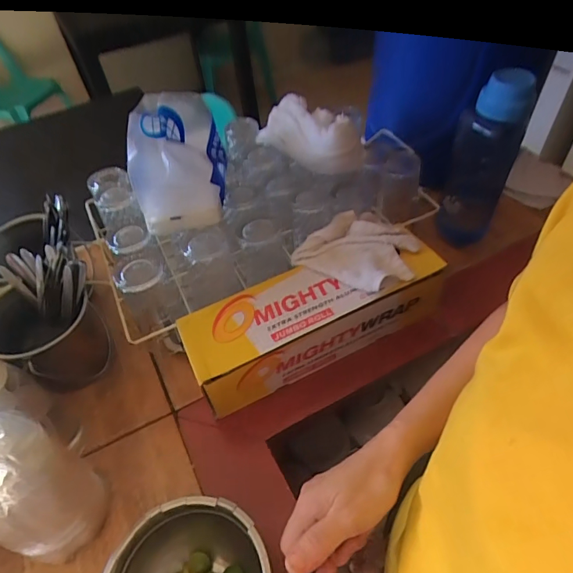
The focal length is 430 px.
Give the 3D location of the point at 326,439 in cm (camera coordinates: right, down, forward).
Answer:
(10.5, 39.8, 110.7)

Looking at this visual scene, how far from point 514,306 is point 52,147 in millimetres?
1330

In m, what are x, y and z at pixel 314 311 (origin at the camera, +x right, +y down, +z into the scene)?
(0.036, 0.032, 0.545)

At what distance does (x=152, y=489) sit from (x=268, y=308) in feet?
0.87

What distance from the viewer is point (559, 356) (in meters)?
0.24

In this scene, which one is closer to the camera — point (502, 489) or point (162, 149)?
point (502, 489)

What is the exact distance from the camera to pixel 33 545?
428mm

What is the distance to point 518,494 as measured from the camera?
220 millimetres

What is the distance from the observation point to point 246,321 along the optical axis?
0.54m

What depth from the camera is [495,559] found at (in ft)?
0.74

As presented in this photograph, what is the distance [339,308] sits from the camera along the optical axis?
1.790ft

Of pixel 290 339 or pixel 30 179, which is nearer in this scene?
pixel 290 339

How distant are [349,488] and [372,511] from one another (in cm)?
2.3

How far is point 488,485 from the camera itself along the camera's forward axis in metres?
0.24

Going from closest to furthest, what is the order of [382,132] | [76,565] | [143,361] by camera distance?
[76,565]
[143,361]
[382,132]

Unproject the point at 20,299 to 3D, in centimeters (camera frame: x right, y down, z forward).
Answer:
(-36.3, 1.8, 58.2)

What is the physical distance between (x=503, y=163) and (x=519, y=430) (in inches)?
20.52

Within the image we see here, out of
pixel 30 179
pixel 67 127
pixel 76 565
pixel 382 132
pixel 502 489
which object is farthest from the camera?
pixel 30 179

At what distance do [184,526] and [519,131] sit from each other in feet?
2.22

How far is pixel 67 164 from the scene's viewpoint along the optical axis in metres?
1.25

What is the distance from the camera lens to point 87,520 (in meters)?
0.47

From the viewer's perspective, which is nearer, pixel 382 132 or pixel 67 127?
pixel 382 132

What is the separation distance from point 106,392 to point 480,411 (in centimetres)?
52.2
